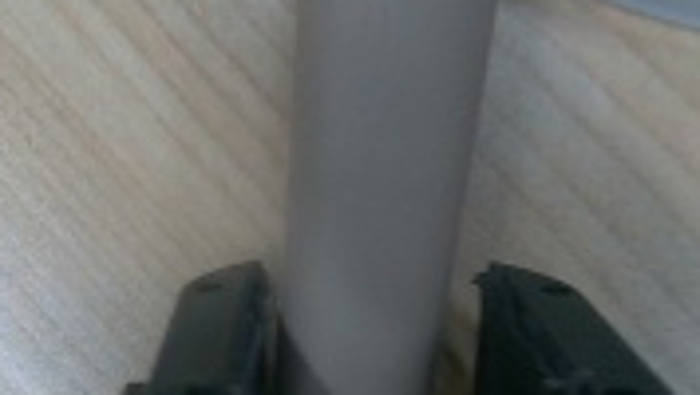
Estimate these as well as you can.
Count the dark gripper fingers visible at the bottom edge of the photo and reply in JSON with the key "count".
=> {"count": 2}
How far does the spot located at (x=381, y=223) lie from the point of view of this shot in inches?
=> About 3.1 in
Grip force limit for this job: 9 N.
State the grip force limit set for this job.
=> The grip force limit is 9 N.
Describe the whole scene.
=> A smooth, plain grey object with long, straight sides runs from the top of the view down between two dark gripper fingers. Behind it is a light surface with diagonal wood-like grain, and part of a bluish-grey item shows in the top right corner. The image is rather blurry.
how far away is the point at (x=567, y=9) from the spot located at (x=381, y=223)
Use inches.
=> About 2.3 in
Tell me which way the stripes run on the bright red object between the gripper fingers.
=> It's plain grey, with no visible stripes.
